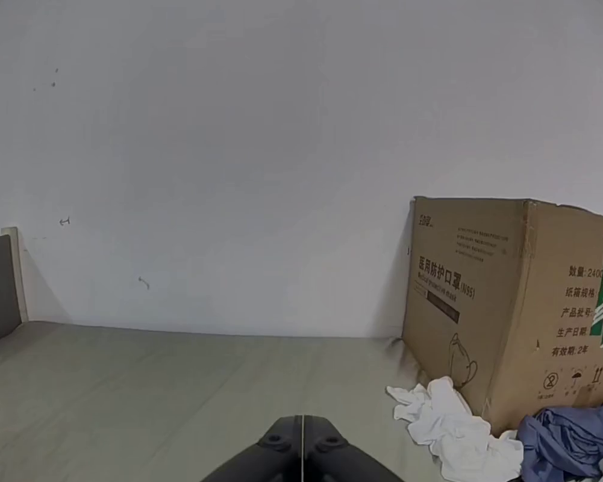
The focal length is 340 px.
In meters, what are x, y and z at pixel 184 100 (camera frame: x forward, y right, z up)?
(1.066, -0.391, 0.482)

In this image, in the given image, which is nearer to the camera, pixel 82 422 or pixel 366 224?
pixel 82 422

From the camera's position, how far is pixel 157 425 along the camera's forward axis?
1.943 feet

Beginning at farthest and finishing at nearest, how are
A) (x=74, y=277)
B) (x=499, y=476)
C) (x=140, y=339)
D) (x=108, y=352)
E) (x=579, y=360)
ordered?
(x=74, y=277) → (x=140, y=339) → (x=108, y=352) → (x=579, y=360) → (x=499, y=476)

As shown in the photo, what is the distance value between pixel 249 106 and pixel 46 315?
113.2cm

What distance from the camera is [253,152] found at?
3.591 feet

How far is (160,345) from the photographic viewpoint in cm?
99.2

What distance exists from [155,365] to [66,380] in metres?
0.257

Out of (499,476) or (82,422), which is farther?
(82,422)

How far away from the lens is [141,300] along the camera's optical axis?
1136mm

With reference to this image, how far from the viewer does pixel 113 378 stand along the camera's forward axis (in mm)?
756

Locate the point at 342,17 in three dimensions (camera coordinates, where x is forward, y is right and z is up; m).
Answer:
(1.045, 0.140, 0.791)

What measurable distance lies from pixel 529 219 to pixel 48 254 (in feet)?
4.931

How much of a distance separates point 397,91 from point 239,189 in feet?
2.067

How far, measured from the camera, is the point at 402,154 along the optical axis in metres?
1.106

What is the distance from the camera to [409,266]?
114.0 centimetres

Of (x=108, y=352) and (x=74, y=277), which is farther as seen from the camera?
(x=74, y=277)

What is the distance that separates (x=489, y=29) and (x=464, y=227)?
3.021ft

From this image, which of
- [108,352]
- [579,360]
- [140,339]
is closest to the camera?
[579,360]

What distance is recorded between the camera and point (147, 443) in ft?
1.737

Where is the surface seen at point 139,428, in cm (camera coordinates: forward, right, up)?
(57.2, -33.2, -37.1)

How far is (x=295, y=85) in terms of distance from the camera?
1072mm

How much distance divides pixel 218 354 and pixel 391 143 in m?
0.872
